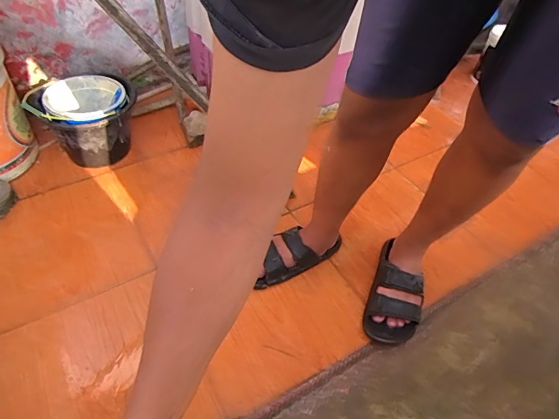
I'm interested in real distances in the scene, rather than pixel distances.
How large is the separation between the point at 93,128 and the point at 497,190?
3.107 feet

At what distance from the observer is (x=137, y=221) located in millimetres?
1089

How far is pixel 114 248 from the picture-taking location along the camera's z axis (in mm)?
1030

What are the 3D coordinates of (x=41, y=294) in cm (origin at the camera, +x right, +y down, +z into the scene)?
(-55.8, 19.9, 91.7)

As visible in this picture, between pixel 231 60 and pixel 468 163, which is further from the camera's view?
pixel 468 163

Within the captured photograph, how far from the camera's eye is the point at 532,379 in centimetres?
95.5

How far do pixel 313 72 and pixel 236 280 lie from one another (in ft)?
0.661

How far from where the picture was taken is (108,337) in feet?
2.843

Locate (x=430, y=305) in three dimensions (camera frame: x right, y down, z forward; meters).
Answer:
(0.350, 0.224, 1.004)

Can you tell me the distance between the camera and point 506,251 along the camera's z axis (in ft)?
3.732

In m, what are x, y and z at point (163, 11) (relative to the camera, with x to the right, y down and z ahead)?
(-0.334, -0.567, 1.118)

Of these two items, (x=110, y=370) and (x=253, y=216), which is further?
(x=110, y=370)

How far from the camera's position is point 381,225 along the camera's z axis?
118.6 cm

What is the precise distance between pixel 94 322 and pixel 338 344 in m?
0.544

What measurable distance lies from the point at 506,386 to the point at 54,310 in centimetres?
100.4

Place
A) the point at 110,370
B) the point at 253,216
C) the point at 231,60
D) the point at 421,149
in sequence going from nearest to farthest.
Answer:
the point at 231,60 < the point at 253,216 < the point at 110,370 < the point at 421,149

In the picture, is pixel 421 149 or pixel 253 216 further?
pixel 421 149

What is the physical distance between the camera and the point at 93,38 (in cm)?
126.9

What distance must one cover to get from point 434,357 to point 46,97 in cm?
118.5

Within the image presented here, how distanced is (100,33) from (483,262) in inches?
52.38

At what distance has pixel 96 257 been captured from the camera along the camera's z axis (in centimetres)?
100.6

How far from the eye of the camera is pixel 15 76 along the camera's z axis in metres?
1.170

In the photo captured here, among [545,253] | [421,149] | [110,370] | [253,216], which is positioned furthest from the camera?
[421,149]
